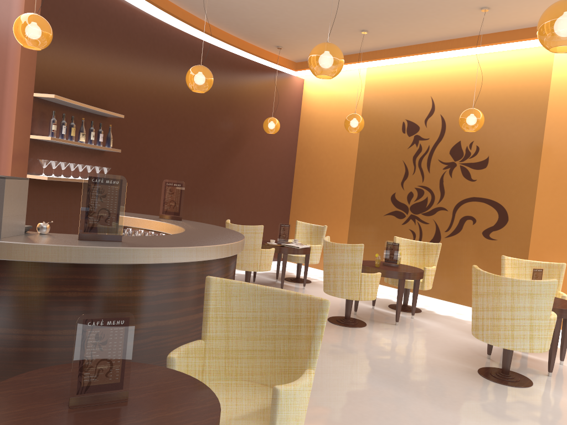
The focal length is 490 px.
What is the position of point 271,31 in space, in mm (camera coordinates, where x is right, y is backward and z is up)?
(-197, -7755, 2855)

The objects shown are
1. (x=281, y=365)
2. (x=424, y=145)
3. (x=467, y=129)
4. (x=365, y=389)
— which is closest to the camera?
(x=281, y=365)

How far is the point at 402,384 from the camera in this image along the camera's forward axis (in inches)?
164

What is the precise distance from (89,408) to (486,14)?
635 cm

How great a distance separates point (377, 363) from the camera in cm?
464

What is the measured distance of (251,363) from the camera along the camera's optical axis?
107 inches

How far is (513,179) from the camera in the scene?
6.94 m

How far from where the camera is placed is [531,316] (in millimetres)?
4227

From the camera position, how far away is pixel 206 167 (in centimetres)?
828

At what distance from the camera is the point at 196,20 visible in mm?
7429

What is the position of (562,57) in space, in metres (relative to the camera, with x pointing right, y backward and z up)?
(3.73, -6.56, 2.08)

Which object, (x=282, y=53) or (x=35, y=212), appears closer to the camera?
(x=35, y=212)

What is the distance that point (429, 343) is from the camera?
548 cm

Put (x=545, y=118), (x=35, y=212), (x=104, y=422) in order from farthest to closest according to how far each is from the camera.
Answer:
(x=545, y=118) > (x=35, y=212) > (x=104, y=422)

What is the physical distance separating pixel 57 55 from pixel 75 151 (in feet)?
3.68

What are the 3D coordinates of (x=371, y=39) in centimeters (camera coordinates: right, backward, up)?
(136, -759, 268)

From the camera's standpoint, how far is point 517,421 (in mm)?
3655

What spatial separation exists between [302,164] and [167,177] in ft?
10.3

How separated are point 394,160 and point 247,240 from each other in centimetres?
309

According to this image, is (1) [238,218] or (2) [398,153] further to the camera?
(1) [238,218]

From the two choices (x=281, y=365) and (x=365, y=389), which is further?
(x=365, y=389)

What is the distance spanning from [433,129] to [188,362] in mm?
6392

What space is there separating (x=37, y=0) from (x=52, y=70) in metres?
0.71
